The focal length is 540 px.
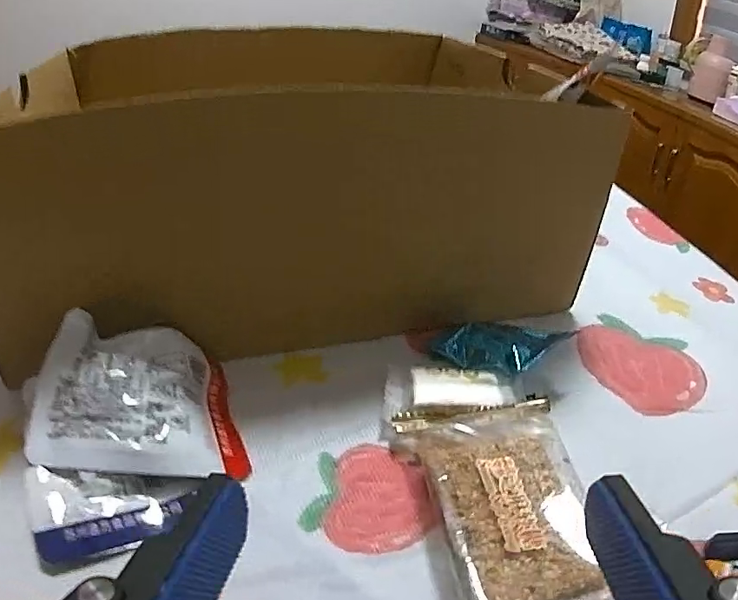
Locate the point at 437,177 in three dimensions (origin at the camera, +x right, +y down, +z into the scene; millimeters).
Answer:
(27, -51, 215)

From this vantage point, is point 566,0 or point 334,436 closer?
point 334,436

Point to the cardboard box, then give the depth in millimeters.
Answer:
[275, 217], 205 millimeters

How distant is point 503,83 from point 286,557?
1.002 feet

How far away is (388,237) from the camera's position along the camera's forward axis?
0.226 m

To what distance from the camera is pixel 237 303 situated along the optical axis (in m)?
0.223

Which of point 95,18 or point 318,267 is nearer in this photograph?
point 318,267

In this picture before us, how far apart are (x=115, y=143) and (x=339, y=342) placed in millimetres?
139

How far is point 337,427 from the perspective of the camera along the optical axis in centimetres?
21.2

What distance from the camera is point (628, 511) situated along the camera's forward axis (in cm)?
8.7

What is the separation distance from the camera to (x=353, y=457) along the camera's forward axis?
200 mm

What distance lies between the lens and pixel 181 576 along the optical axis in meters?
0.076

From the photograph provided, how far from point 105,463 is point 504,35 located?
232.6cm

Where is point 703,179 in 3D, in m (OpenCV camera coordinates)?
(0.921, -0.357, 1.250)

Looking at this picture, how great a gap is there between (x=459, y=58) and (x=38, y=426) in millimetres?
366

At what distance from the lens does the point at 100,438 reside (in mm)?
168

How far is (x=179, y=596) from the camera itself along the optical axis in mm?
74

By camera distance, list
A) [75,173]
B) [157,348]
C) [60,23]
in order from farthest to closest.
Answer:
[60,23] > [157,348] > [75,173]
